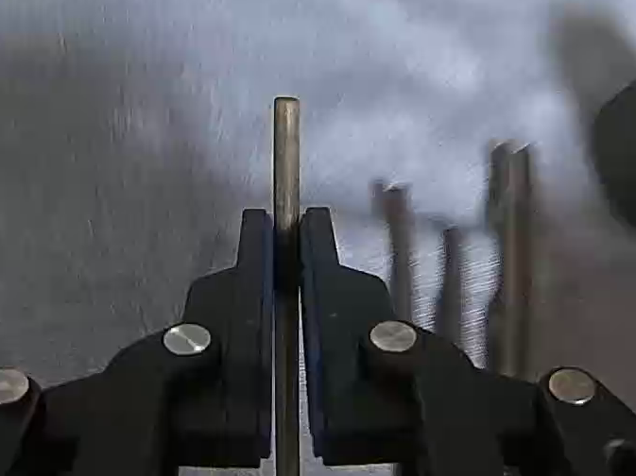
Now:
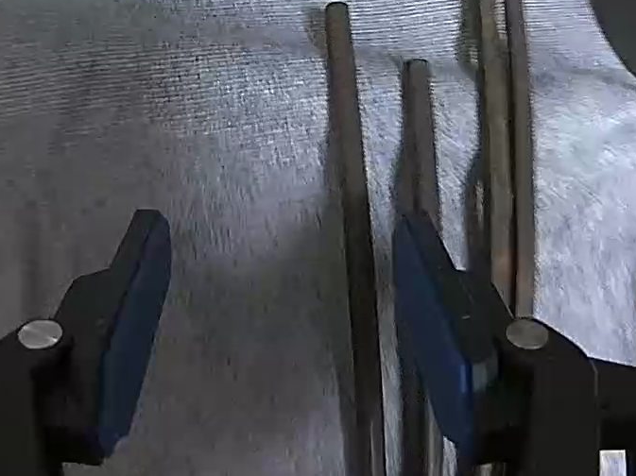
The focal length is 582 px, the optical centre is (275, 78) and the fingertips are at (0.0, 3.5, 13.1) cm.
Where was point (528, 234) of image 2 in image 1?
[530, 354]
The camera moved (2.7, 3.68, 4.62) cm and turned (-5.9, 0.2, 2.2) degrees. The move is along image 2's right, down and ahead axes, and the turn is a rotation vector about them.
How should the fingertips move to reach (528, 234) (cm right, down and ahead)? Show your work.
Match in image 1: (530, 354)
Lens distortion: too large to triangulate
Depth ≈ 14.9 cm
Right of the camera ≈ 7.1 cm
Down from the camera ≈ 4.4 cm
From the fingertips = (right, down, depth) - fingertips = (7.1, 4.4, 14.9) - (0.0, 3.5, 13.1) = (7.1, 0.9, 1.8) cm
Would closing now pinch that exact spot? no
